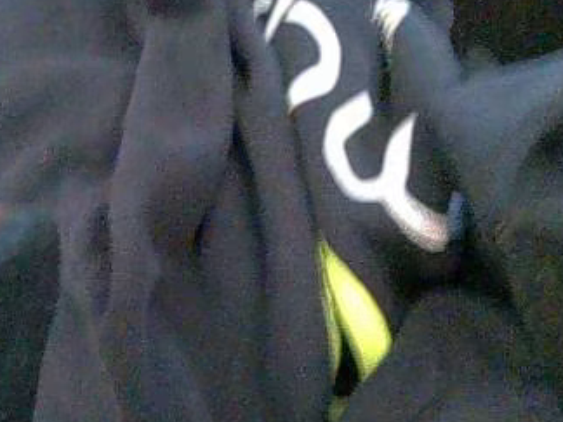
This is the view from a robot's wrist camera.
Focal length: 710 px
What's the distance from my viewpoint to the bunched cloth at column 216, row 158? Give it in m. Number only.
0.156
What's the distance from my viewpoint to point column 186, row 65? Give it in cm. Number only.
16.4
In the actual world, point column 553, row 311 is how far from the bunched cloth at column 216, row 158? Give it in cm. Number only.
8.1
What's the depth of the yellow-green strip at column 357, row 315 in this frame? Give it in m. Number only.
0.153
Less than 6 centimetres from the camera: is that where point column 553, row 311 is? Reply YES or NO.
NO
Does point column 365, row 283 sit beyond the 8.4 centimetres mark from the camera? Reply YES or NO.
YES
